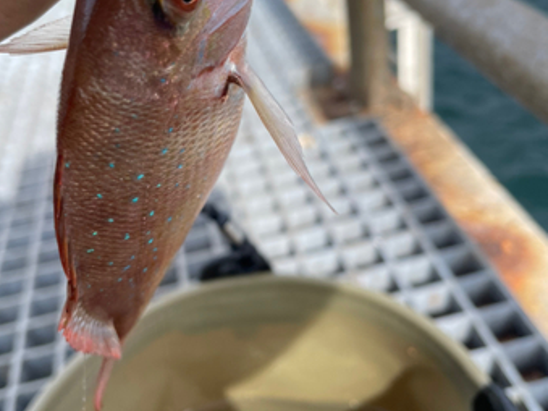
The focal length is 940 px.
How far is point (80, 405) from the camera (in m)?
0.526
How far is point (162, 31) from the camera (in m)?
0.367
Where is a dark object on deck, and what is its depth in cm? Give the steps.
Pixel: (238, 249)
Edge pixels: (210, 203), (244, 274)
Apparent size = √((244 − 210)² + (274 − 203)²) = 79 px
Physical size ≈ 5.0 cm
Distance = focal length × physical size ÷ apparent size = 940 × 5.0 ÷ 79 = 59.5 cm
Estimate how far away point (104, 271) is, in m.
0.418
